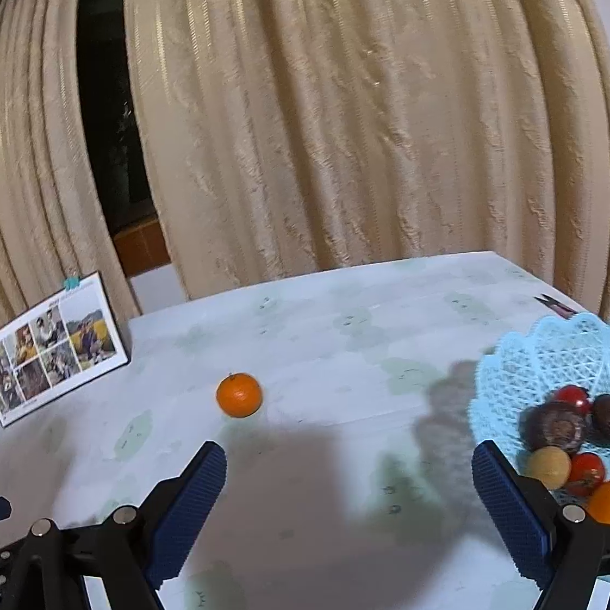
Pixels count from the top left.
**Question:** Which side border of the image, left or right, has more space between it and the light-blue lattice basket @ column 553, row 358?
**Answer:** left

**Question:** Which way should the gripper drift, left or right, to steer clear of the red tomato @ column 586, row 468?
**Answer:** left

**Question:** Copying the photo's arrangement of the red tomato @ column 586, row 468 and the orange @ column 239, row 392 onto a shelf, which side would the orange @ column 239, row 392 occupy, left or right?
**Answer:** left

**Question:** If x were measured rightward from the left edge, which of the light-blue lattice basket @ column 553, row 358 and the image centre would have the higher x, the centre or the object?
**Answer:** the object

